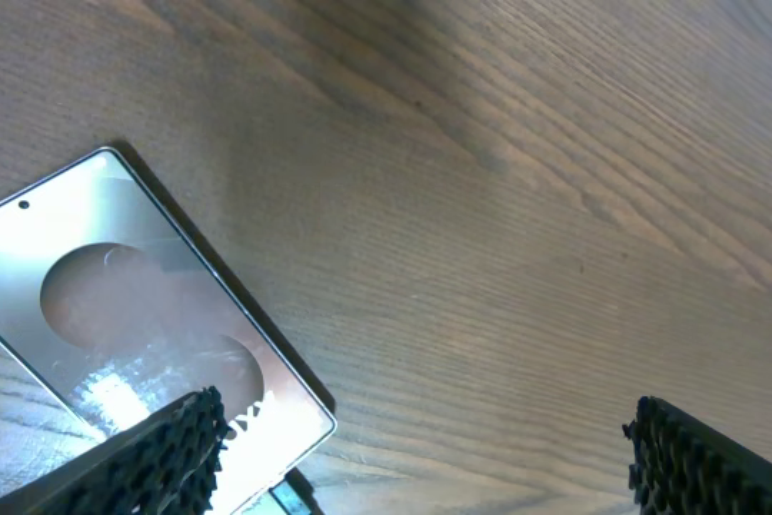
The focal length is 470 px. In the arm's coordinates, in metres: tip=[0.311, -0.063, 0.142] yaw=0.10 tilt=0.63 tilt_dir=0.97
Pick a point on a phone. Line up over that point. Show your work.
Phone: pixel (112, 309)
Going straight down, the gripper lands at: (306, 326)
Error right in the image ~ -0.081 m
Error up in the image ~ 0.010 m
Image right, in the arm's axes = (cos(yaw), sin(yaw)) = (cos(0.10), sin(0.10)) = (0.995, 0.100)
Image up, in the arm's axes = (-sin(yaw), cos(yaw)) = (-0.100, 0.995)
Move = error right * image right + error up * image up = -0.081 * (0.995, 0.100) + 0.010 * (-0.100, 0.995) = (-0.082, 0.002) m
New position = tip + move = (0.311, -0.063) + (-0.082, 0.002) = (0.229, -0.061) m
Distance to move = sqrt((-0.082)**2 + 0.002**2) = 0.082 m
Lined up before moving (within 0.02 m)? 0.082 >= 0.02, so no
